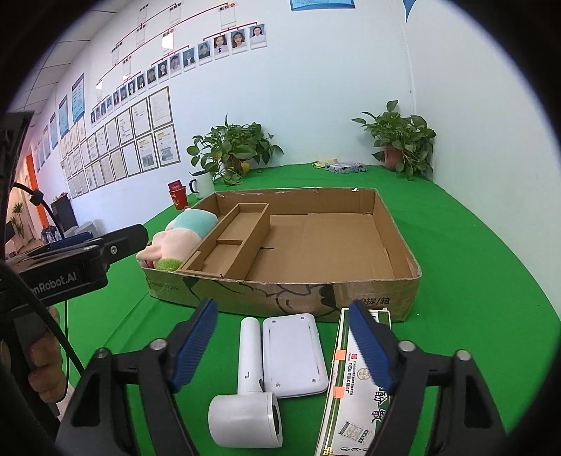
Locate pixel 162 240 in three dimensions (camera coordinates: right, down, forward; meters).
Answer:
(-0.212, -0.001, 0.334)

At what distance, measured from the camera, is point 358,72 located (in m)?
0.936

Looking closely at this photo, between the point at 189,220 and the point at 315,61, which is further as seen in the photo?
the point at 315,61

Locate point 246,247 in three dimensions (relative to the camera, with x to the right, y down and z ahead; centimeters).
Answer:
(-6.4, 1.1, 36.4)

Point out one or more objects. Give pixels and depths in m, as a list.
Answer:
- long green-and-white printed carton [351,396]: 0.150 m
- white plastic hair dryer [247,396]: 0.150 m
- shallow brown cardboard box [288,298]: 0.262 m

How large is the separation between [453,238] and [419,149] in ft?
2.221

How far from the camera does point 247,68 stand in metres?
1.045

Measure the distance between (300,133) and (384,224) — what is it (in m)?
1.037

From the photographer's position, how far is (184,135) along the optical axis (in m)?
1.372

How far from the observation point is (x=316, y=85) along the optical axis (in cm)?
104.1

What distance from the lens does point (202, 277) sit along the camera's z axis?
274 mm

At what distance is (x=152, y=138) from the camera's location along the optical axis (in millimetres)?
1428

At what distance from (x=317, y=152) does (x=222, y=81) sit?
2.698ft

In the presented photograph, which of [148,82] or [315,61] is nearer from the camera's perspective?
[315,61]

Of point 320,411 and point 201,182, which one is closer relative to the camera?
point 320,411

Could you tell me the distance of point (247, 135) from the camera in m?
1.133

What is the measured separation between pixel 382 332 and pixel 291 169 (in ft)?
4.042

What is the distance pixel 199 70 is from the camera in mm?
1087
